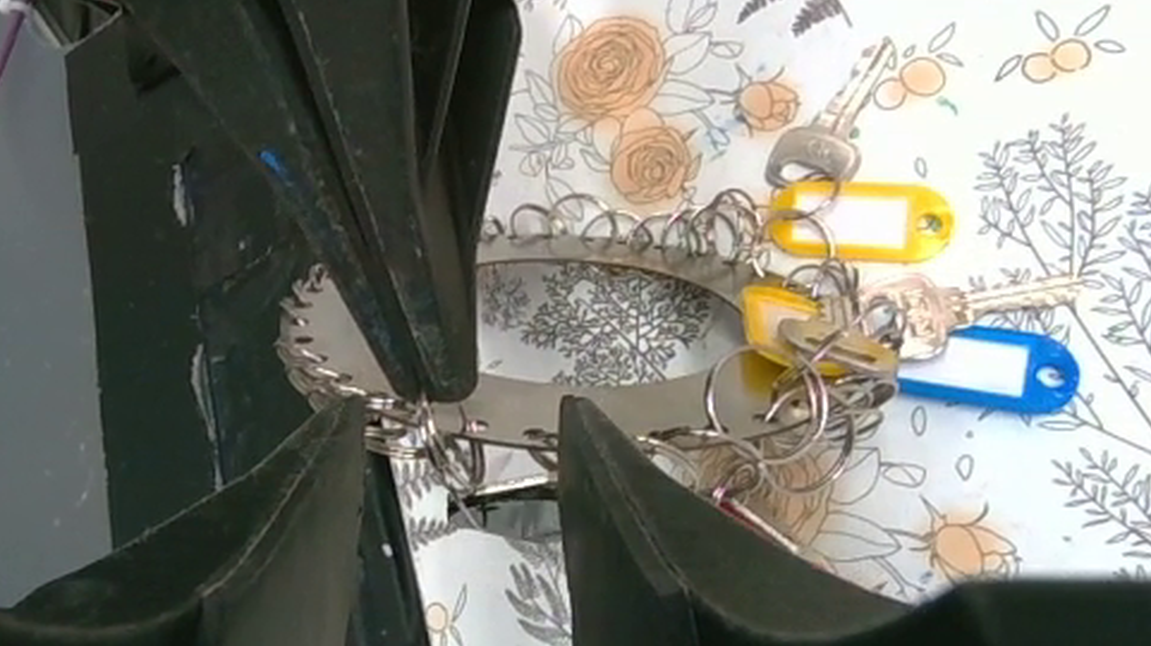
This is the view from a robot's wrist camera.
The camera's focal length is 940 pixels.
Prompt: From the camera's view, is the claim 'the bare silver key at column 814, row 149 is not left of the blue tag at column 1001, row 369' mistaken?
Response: yes

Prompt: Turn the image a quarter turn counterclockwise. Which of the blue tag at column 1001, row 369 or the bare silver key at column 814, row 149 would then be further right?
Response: the blue tag

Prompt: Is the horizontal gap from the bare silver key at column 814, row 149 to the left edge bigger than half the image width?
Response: yes

